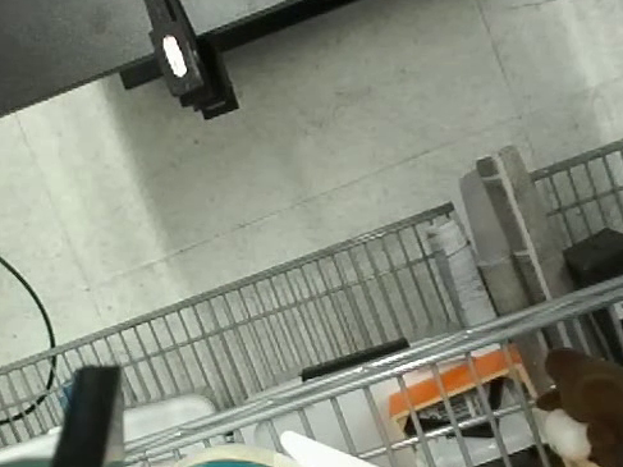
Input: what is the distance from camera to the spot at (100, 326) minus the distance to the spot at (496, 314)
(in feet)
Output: 0.6 ft farther.
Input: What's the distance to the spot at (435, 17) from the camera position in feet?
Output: I'd estimate 4.0 ft.
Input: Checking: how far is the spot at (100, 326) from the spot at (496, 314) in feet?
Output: Just about 1.8 ft.
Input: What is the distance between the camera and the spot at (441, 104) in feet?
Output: It's 4.0 ft away.
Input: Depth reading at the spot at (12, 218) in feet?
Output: 4.2 ft.
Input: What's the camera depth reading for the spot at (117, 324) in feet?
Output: Looks like 4.2 ft.
